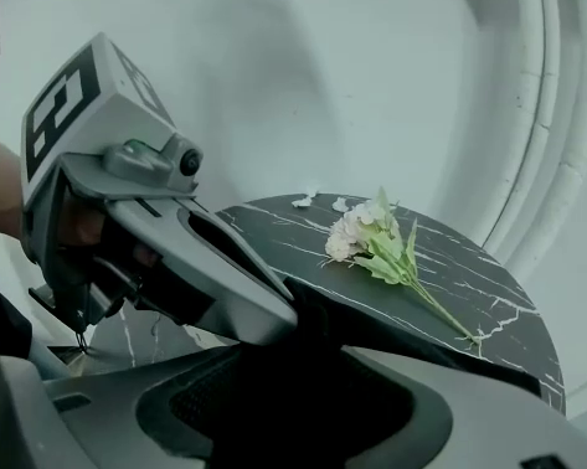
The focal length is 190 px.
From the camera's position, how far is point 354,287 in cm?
26.3

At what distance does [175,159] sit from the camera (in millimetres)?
100

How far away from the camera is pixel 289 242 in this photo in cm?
35.6

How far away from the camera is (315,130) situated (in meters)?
0.494

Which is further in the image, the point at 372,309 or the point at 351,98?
the point at 351,98

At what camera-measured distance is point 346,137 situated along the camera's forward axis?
524mm

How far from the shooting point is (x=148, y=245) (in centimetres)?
6.0

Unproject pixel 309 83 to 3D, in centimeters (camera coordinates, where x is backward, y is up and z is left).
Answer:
(-42.4, 39.0, -4.3)

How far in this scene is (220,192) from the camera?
0.495 metres

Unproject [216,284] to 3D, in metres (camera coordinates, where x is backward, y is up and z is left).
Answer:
(-0.069, -0.020, 0.031)

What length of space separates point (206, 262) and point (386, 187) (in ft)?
2.357

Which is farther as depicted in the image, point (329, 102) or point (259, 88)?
point (329, 102)

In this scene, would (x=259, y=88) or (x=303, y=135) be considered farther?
(x=303, y=135)

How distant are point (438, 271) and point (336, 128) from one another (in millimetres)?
447

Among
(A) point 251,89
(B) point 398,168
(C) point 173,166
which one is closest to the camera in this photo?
(C) point 173,166

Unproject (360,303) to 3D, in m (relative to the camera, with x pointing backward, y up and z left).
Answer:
(-0.237, -0.092, -0.092)

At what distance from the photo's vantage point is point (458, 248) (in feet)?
1.188

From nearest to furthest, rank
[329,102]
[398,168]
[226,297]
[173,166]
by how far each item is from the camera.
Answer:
[226,297] → [173,166] → [329,102] → [398,168]

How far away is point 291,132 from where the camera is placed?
47.7cm

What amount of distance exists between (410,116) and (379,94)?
0.148 m

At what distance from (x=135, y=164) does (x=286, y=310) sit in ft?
0.332

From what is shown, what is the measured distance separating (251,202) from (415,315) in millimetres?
464

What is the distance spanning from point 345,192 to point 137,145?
0.604 meters
